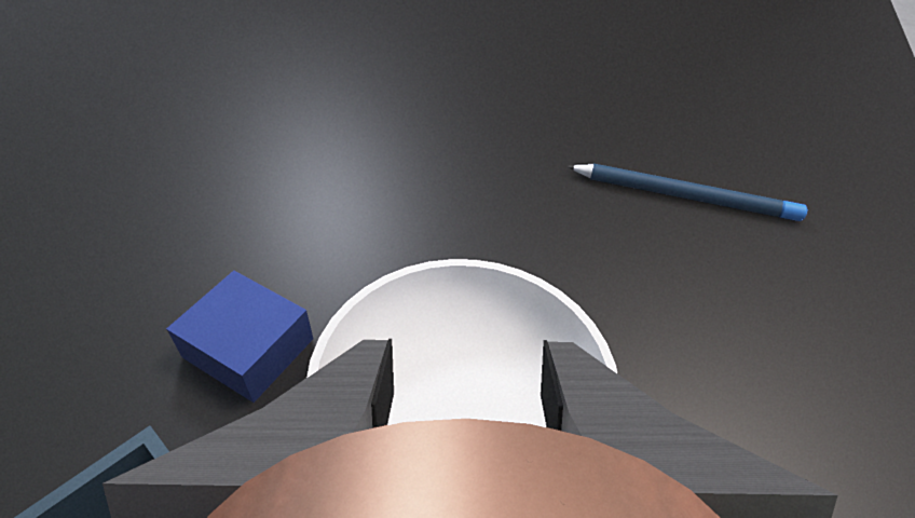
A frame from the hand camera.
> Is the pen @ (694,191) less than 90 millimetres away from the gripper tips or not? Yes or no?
No
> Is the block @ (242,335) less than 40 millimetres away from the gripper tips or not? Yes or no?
No
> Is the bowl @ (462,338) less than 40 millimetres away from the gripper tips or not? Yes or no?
No
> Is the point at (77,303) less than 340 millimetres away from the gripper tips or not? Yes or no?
Yes
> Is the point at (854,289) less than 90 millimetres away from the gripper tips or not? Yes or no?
No
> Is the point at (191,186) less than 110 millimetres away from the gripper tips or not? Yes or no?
No
